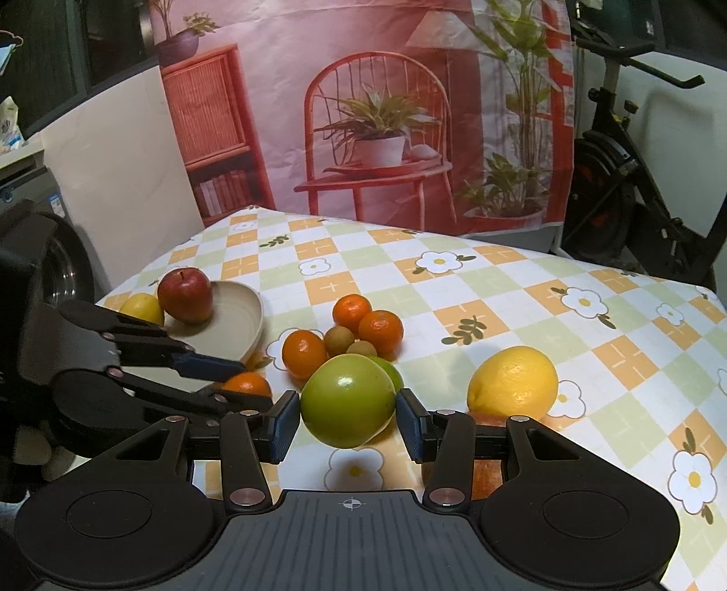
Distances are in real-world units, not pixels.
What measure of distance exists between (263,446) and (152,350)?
143mm

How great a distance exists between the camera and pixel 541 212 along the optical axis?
1.041 metres

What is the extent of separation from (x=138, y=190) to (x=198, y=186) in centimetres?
45.5

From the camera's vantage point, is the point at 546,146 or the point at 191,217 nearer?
the point at 546,146

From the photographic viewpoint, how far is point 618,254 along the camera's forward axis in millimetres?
979

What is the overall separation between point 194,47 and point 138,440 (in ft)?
3.047

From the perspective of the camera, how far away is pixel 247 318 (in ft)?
1.125

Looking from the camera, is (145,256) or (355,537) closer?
(355,537)

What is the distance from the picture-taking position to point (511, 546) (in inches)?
1.57

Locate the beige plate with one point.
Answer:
[248, 318]

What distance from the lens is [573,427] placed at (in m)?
0.197

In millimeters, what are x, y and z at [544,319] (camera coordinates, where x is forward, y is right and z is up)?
(292, 191, -1)

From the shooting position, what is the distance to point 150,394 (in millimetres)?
151

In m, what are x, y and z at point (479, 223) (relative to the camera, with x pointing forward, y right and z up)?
(1.040, 0.436, 0.313)

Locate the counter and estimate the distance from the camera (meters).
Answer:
(500, 290), 0.339 meters

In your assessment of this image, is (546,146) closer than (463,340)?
No

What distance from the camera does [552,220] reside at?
1.069m

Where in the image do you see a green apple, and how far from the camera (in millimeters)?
(348, 400), 135 millimeters

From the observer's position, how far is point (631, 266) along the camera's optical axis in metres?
0.960

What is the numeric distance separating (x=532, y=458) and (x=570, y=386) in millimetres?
212
